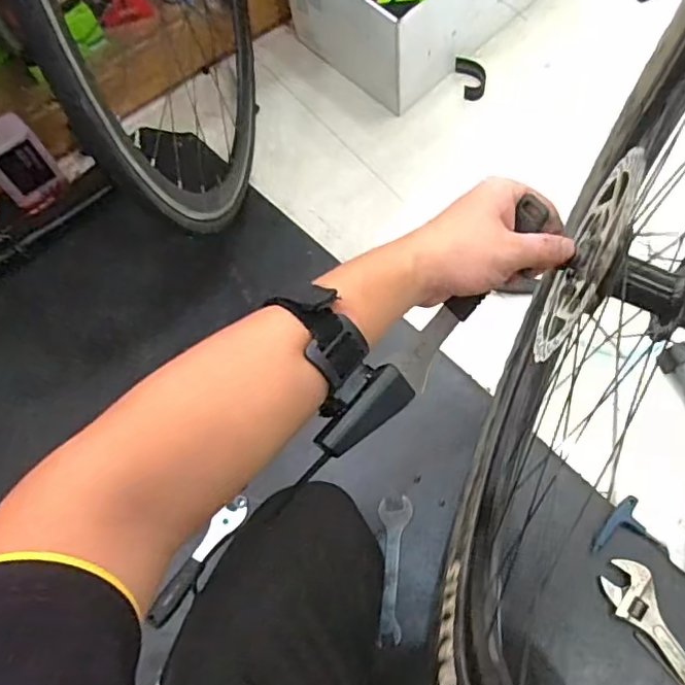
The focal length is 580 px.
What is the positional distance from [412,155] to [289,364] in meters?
0.817

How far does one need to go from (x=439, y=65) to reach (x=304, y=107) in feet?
0.851

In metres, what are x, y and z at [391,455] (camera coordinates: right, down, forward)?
(0.080, 0.174, 0.838)

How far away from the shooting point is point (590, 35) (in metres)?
1.156

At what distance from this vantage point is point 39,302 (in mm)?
1080

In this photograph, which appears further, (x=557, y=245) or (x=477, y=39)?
(x=477, y=39)

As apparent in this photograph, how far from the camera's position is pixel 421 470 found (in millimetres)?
832

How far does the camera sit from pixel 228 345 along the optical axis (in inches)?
12.77

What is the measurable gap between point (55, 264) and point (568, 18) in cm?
104.0

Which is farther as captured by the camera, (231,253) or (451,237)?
(231,253)

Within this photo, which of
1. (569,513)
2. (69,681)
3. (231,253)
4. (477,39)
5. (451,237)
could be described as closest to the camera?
(69,681)

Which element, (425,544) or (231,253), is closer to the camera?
(425,544)

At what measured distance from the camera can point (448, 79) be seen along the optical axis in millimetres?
1170

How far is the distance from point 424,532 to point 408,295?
516mm

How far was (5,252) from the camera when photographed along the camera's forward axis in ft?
3.505

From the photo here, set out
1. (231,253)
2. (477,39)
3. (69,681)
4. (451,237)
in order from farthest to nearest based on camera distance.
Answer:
1. (477,39)
2. (231,253)
3. (451,237)
4. (69,681)

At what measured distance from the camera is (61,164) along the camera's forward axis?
45.26 inches

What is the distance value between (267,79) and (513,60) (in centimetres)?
47.0

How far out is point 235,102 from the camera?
1.129 meters

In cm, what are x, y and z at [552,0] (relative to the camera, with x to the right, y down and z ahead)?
(42.5, -65.0, 119.5)

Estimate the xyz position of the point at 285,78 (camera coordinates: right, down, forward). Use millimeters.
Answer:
(-87, -475, 1196)

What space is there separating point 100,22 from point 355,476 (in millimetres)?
913

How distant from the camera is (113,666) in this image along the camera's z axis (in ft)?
0.679
